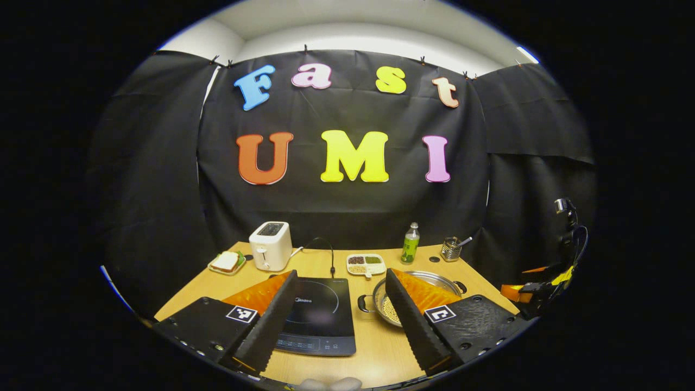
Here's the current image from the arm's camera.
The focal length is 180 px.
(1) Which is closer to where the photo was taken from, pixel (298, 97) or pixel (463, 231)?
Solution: pixel (298, 97)
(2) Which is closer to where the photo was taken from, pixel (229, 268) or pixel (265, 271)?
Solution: pixel (229, 268)
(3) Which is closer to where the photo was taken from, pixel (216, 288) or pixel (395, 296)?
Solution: pixel (395, 296)
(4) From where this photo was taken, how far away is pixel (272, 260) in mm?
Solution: approximately 583 millimeters
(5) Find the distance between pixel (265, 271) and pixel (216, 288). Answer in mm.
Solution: approximately 229 millimeters
